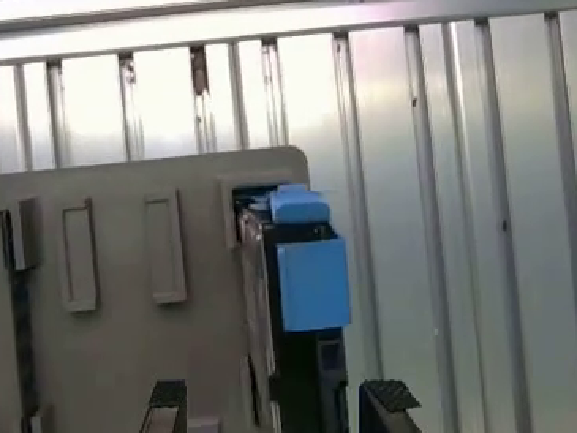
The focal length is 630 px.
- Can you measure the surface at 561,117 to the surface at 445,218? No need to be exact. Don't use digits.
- eighty-seven millimetres
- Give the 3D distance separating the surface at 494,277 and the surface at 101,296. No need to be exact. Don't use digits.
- two hundred fourteen millimetres
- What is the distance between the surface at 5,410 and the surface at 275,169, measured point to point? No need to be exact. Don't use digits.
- one hundred ninety-two millimetres
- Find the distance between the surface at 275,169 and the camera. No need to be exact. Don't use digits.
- three hundred thirty-four millimetres
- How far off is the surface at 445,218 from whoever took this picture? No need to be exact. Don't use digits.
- three hundred fifty-five millimetres
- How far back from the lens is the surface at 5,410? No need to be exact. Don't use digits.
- three hundred thirty millimetres
